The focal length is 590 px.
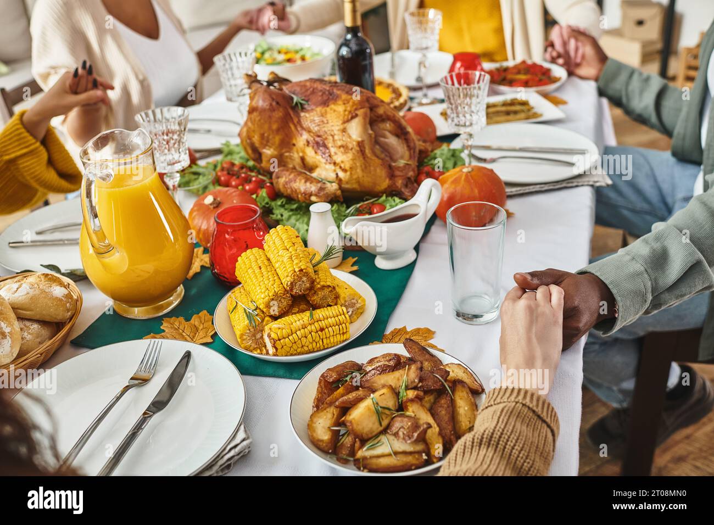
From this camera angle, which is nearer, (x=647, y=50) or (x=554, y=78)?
(x=554, y=78)

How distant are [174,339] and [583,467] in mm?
1329

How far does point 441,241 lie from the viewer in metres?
1.21

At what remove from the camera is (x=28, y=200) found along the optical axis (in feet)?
4.99

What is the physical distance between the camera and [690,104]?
162 cm

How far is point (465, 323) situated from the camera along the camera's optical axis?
0.95 meters

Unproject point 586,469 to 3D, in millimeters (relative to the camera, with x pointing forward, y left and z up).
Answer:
(1713, -671, -605)

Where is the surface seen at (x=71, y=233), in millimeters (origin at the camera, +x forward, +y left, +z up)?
(1264, 614, 63)

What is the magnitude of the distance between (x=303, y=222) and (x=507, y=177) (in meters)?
0.50

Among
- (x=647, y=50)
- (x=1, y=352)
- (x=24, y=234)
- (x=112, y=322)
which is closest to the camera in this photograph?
(x=1, y=352)

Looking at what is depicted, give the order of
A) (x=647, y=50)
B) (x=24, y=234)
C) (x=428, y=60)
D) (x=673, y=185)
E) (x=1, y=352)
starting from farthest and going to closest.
(x=647, y=50) → (x=428, y=60) → (x=673, y=185) → (x=24, y=234) → (x=1, y=352)

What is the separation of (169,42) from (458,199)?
1.81 meters

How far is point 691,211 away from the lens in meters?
1.02

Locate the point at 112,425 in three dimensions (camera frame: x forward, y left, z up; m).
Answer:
(0.75, 0.31, -0.21)

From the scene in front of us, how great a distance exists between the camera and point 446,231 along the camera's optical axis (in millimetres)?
1248

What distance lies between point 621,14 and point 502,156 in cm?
408

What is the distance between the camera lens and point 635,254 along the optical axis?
98 centimetres

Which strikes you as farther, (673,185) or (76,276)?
(673,185)

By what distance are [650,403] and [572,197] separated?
0.52 m

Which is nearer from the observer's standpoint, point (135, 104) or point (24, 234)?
point (24, 234)

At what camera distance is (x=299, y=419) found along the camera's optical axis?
0.73m

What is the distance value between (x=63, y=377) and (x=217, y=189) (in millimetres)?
546

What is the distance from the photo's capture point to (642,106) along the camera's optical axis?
184cm
